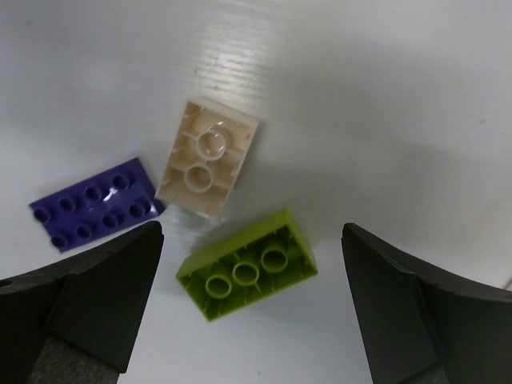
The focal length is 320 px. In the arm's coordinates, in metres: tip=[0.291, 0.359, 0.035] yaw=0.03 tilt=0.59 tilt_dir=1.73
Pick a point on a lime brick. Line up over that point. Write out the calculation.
Lime brick: pixel (248, 266)
Going straight down, the gripper lands at: (252, 224)
Error right in the image ~ -0.002 m
Error up in the image ~ -0.022 m
Image right, in the arm's axes = (cos(yaw), sin(yaw)) = (cos(0.03), sin(0.03)) = (1.000, 0.030)
Image up, in the arm's axes = (-sin(yaw), cos(yaw)) = (-0.030, 1.000)
Move = error right * image right + error up * image up = -0.002 * (1.000, 0.030) + (-0.022) * (-0.030, 1.000) = (-0.001, -0.022) m
Goal = tip + move = (0.291, 0.359) + (-0.001, -0.022) = (0.290, 0.337) m
Distance to move = sqrt((-0.001)**2 + (-0.022)**2) = 0.022 m
Lined up before moving (within 0.02 m)? 0.022 >= 0.02, so no
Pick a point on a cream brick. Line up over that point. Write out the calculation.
Cream brick: pixel (208, 158)
Going straight down, the gripper lands at: (252, 224)
Error right in the image ~ -0.018 m
Error up in the image ~ 0.035 m
Image right, in the arm's axes = (cos(yaw), sin(yaw)) = (cos(0.03), sin(0.03)) = (1.000, 0.030)
Image up, in the arm's axes = (-sin(yaw), cos(yaw)) = (-0.030, 1.000)
Move = error right * image right + error up * image up = -0.018 * (1.000, 0.030) + 0.035 * (-0.030, 1.000) = (-0.019, 0.034) m
Goal = tip + move = (0.291, 0.359) + (-0.019, 0.034) = (0.272, 0.393) m
Distance to move = sqrt((-0.019)**2 + 0.034**2) = 0.039 m
Lined up before moving (within 0.02 m)? 0.039 >= 0.02, so no
